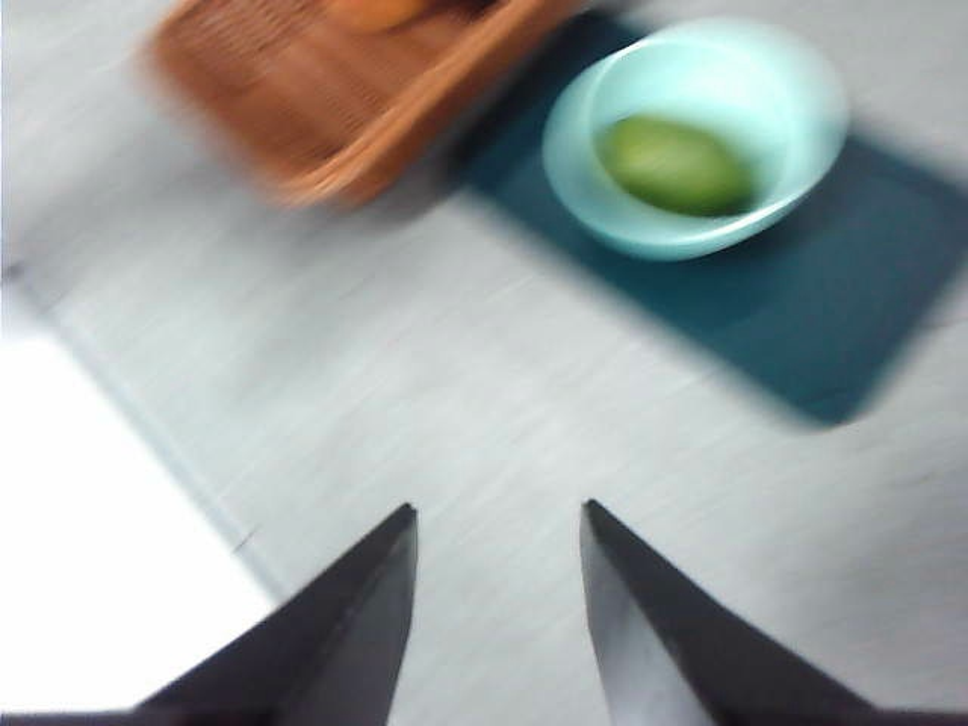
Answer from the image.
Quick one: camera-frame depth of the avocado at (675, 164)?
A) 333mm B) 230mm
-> A)
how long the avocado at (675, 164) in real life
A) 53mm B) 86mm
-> B)
